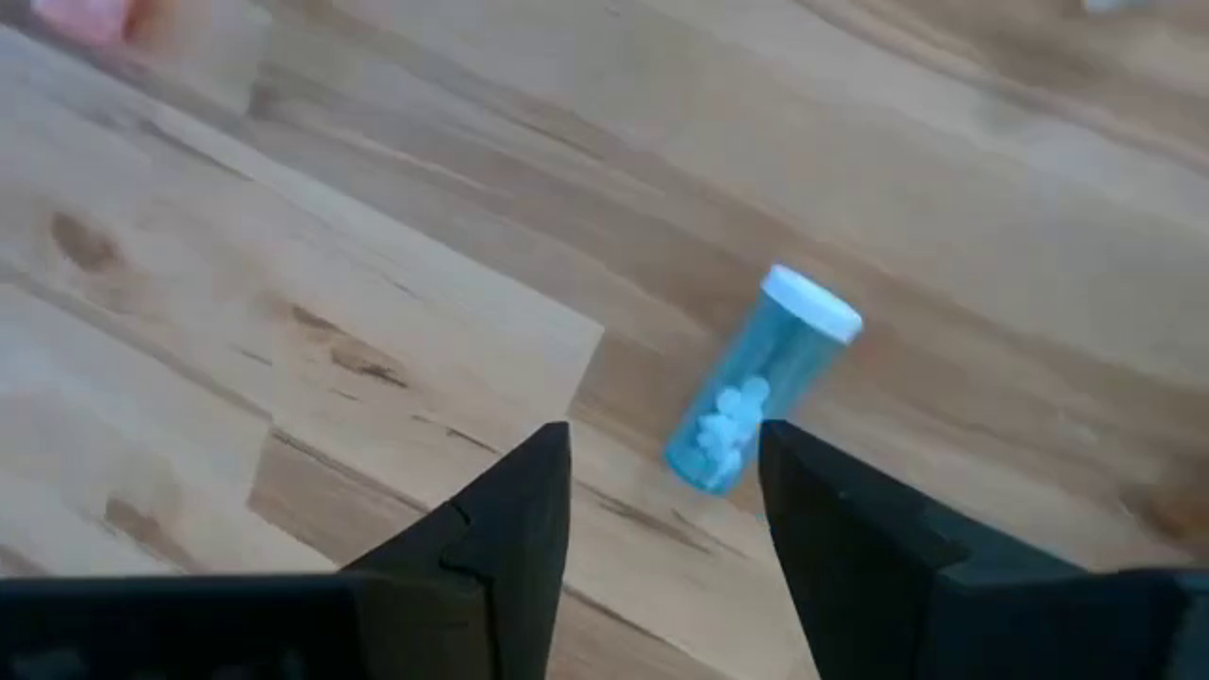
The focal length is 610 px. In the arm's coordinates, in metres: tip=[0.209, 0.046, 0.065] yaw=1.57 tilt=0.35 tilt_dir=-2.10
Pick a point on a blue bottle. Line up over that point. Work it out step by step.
Blue bottle: at (756, 384)
Where the gripper would land: (728, 358)
Error right in the picture ≈ 0.008 m
Error up in the picture ≈ -0.006 m
Picture right, in the arm's axes = (cos(yaw), sin(yaw)) = (cos(1.57), sin(1.57)) = (0.001, 1.000)
Picture up, in the arm's axes = (-sin(yaw), cos(yaw)) = (-1.000, 0.001)
Move = error right × picture right + error up × picture up = 0.008 × (0.001, 1.000) + (-0.006) × (-1.000, 0.001) = (0.006, 0.008) m
Goal = tip + move = (0.209, 0.046) + (0.006, 0.008) = (0.215, 0.054) m
Length of the move = √(0.006² + 0.008²) = 0.010 m
Already lined up (within 0.02 m)? 0.010 < 0.02, so yes
